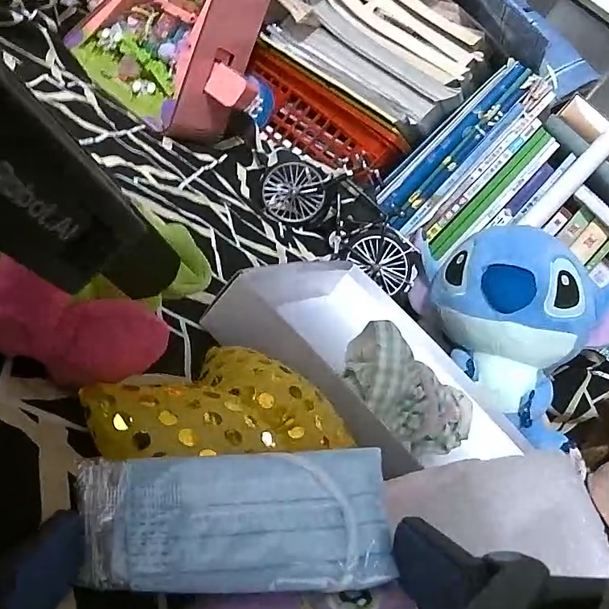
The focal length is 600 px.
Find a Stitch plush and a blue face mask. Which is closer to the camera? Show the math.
Stitch plush: pixel (511, 295), depth: about 44.9 cm
Blue face mask: pixel (243, 520), depth: about 15.0 cm
Compare the depths: 15.0 < 44.9
Closer: blue face mask
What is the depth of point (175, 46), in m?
0.531
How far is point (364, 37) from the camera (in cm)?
55.7
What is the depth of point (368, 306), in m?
0.489
